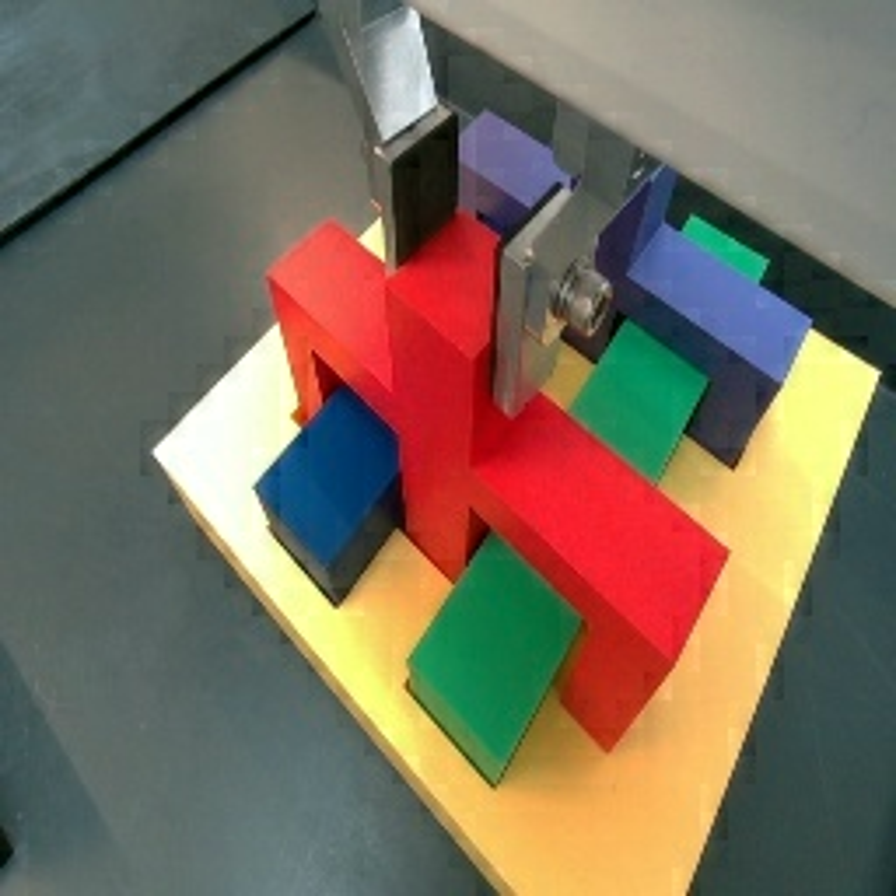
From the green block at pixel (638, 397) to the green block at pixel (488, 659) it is 10 centimeters.
